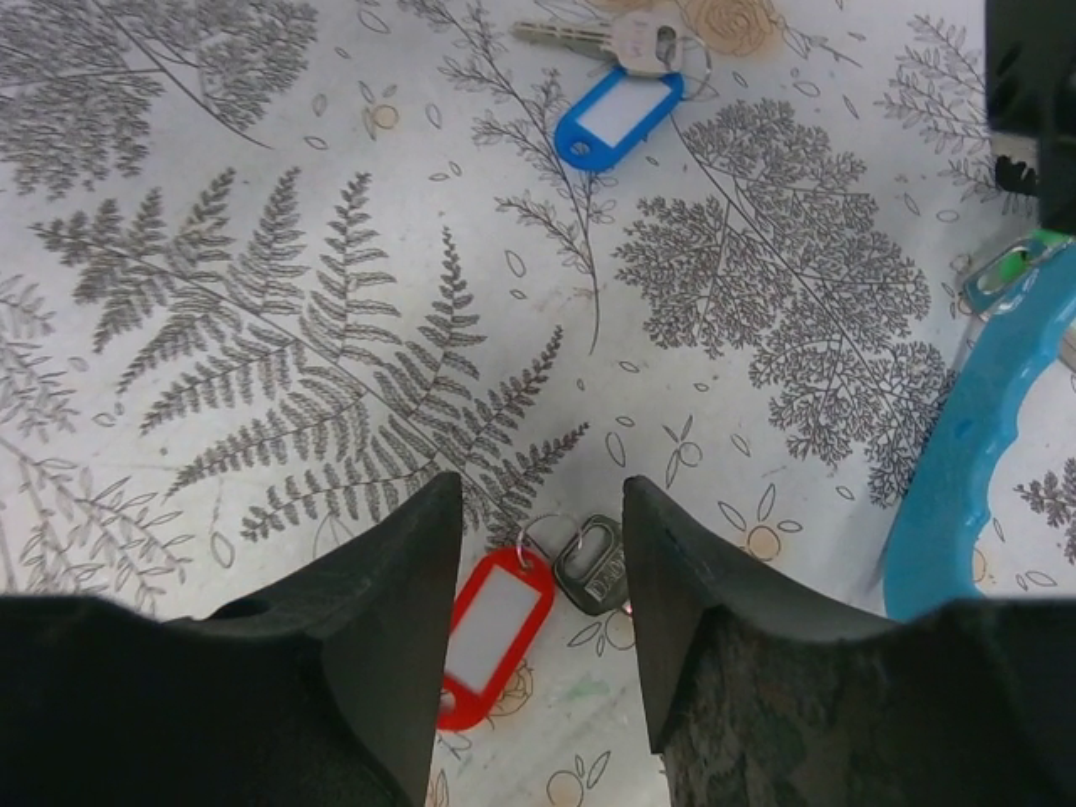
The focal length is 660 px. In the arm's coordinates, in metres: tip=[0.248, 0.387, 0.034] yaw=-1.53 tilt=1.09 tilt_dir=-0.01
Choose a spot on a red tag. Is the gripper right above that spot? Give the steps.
Red tag: at (501, 609)
Going straight down, the gripper lands at: (533, 502)
Gap right in the picture: about -0.008 m
Gap up in the picture: about -0.028 m
Picture right, in the arm's axes = (cos(yaw), sin(yaw)) = (cos(-1.53), sin(-1.53)) = (0.041, -0.999)
Picture up, in the arm's axes = (-sin(yaw), cos(yaw)) = (0.999, 0.041)
Move = gap right * picture right + gap up * picture up = -0.008 * (0.041, -0.999) + (-0.028) * (0.999, 0.041) = (-0.028, 0.007) m
Goal = tip + move = (0.248, 0.387) + (-0.028, 0.007) = (0.220, 0.394) m
Length of the move = sqrt((-0.028)^2 + 0.007^2) = 0.029 m
Lined up (within 0.02 m)? 0.029 >= 0.02, so no
